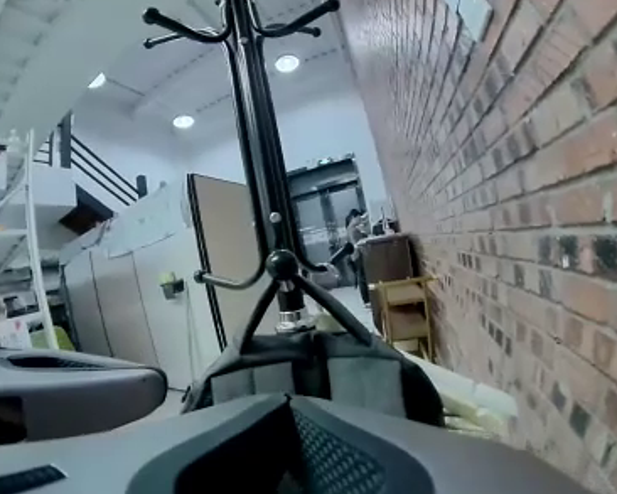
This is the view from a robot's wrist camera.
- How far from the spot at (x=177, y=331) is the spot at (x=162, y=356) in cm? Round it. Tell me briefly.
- Looks like 36 centimeters.
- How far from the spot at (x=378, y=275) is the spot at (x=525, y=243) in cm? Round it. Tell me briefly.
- Looks like 166 centimeters.
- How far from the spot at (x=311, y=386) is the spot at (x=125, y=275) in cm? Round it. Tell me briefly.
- Looks like 242 centimeters.
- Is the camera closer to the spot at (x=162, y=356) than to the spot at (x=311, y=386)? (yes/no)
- No.
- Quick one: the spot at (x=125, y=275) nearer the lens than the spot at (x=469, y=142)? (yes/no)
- No.
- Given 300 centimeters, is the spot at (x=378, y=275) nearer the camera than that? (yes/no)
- Yes.
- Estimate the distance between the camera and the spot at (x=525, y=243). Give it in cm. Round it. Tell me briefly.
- 39 centimeters.
